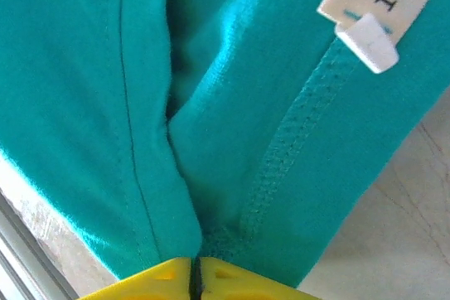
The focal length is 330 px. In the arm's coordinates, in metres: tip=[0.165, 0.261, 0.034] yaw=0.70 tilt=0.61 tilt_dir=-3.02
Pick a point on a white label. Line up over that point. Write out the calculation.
White label: at (376, 2)
Where the gripper would land: (216, 256)
Offset right in the image ~ 0.041 m
Offset up in the image ~ 0.069 m
Image right, in the arm's axes = (cos(yaw), sin(yaw)) = (cos(0.70), sin(0.70)) = (0.765, 0.644)
Image up, in the arm's axes = (-sin(yaw), cos(yaw)) = (-0.644, 0.765)
Move = offset right * image right + offset up * image up = 0.041 * (0.765, 0.644) + 0.069 * (-0.644, 0.765) = (-0.013, 0.079) m
Goal = tip + move = (0.165, 0.261) + (-0.013, 0.079) = (0.152, 0.340) m
Length of the move = sqrt((-0.013)**2 + 0.079**2) = 0.080 m
Lined up already (within 0.02 m)? 0.080 >= 0.02, so no
